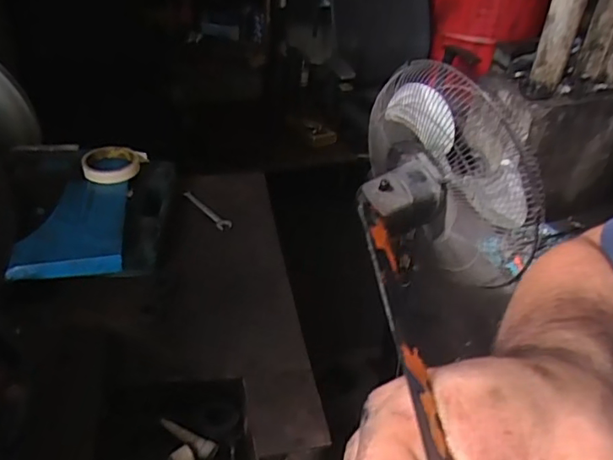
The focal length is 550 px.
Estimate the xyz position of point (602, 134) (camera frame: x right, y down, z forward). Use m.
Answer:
(1.213, -0.393, 2.235)

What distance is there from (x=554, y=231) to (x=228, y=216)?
1772 millimetres

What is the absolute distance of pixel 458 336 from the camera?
1869mm

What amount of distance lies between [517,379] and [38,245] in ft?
2.402

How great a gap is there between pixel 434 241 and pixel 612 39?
157.7cm

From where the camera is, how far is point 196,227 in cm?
95.7

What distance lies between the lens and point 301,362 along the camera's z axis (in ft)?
2.371

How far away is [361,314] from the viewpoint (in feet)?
6.536

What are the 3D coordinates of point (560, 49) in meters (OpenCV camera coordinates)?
(0.933, -0.663, 2.006)

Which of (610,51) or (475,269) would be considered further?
(610,51)

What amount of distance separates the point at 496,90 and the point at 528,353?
85.61 inches

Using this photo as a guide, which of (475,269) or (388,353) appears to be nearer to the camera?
(475,269)

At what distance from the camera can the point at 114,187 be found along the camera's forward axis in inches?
35.47

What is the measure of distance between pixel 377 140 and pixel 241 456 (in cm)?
91.0

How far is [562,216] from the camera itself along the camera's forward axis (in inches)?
99.25

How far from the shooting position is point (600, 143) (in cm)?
226.5

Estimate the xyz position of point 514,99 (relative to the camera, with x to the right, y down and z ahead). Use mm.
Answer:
(782, -490, 2049)

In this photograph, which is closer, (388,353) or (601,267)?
(601,267)

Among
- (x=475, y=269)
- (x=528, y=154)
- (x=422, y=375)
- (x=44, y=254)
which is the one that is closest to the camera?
(x=422, y=375)

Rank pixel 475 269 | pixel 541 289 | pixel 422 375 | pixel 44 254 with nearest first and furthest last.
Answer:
1. pixel 422 375
2. pixel 541 289
3. pixel 44 254
4. pixel 475 269

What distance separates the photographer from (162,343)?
740 mm

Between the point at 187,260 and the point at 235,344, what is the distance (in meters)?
0.192

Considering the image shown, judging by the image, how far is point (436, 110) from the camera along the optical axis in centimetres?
98.5
